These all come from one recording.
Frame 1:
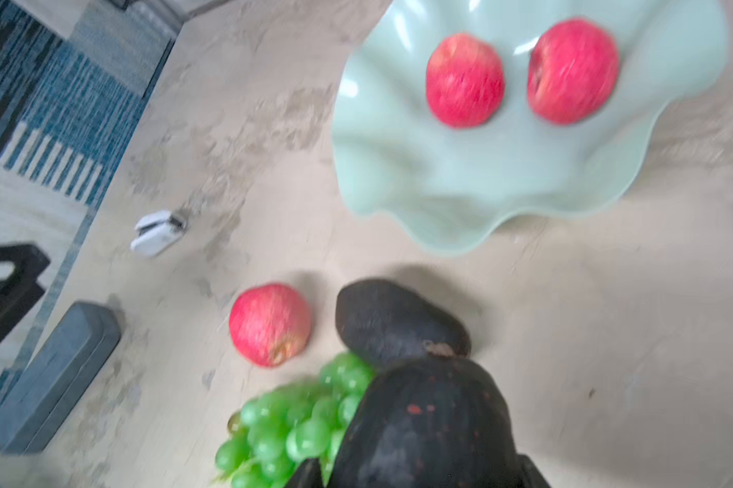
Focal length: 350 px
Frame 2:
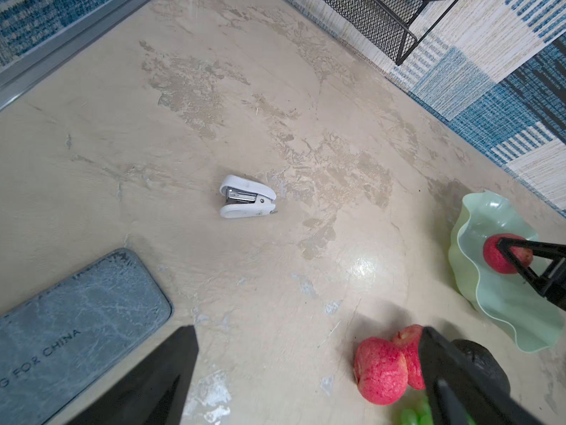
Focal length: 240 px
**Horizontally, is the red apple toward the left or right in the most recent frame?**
right

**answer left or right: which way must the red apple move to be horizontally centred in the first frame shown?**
left

